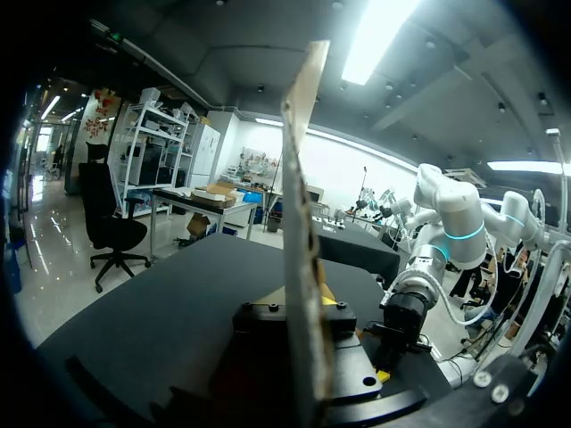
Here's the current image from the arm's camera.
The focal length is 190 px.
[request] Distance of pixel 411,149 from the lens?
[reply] Approximately 4.20 metres
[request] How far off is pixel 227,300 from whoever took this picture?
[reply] Approximately 0.36 metres
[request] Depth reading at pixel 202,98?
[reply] Approximately 3.27 metres
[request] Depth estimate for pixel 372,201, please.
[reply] Approximately 2.12 metres
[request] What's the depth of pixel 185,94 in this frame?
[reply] Approximately 2.89 metres
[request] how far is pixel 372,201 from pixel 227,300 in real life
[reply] Approximately 2.11 metres
